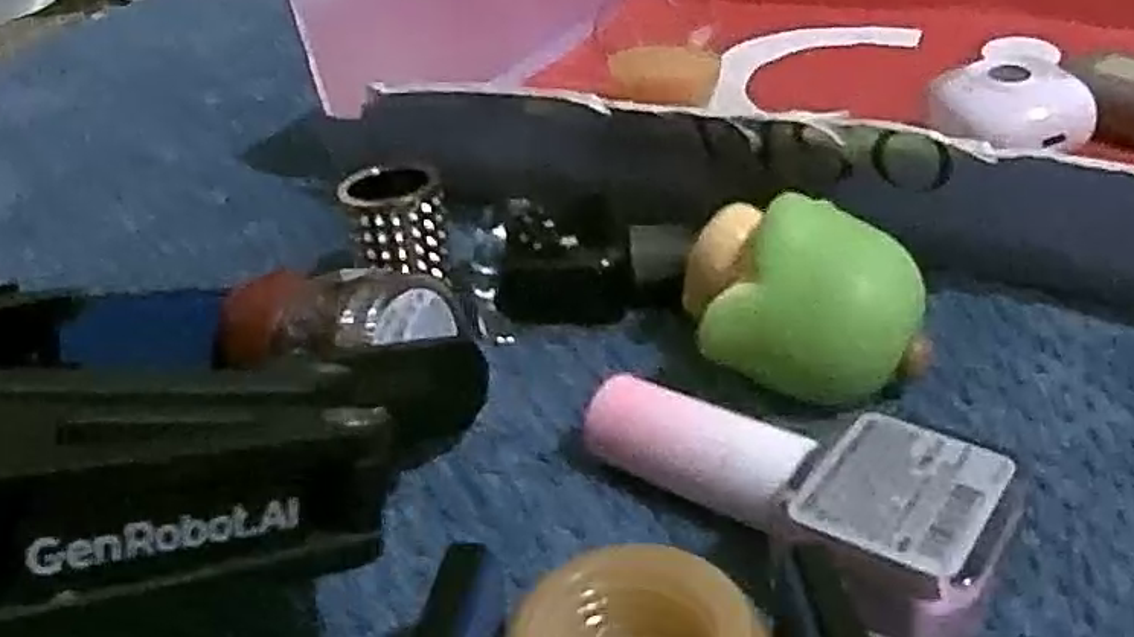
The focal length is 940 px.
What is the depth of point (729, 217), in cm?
18.7
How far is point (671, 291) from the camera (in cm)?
21.0
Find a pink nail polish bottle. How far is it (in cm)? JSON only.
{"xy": [916, 509], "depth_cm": 13.2}
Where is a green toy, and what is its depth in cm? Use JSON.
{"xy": [805, 296], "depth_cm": 16.8}
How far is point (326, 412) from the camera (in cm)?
11.0
